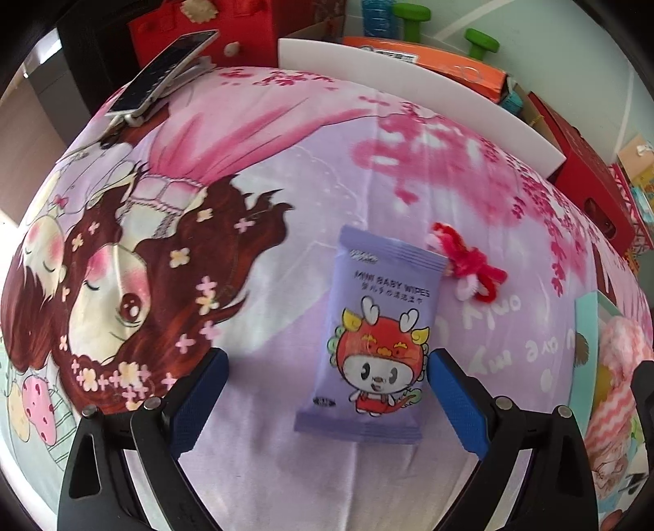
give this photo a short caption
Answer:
small snack packet between robot gripper jaws
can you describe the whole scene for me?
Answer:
a gripper with two black jaws and blue pads reaches toward a small purple packet lying on a round surface covered with cartoon-printed fabric. a phone sits near the upper left, and a small red and pink knotted item lies by the packet. red boxes and other odds and ends are scattered around the edges.
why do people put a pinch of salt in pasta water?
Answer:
it seasons the pasta while it cooks so it doesn't taste bland.
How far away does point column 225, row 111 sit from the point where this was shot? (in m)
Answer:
Close to 0.175 m.
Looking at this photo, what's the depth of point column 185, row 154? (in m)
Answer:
Maybe 0.155 m.
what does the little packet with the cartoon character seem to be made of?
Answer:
it looks like thin, shiny plastic film with crimped ends.
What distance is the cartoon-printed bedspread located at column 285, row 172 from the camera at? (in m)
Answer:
That's 0.155 m.
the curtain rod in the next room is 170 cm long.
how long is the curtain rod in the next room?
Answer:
the curtain rod is 170 cm long.
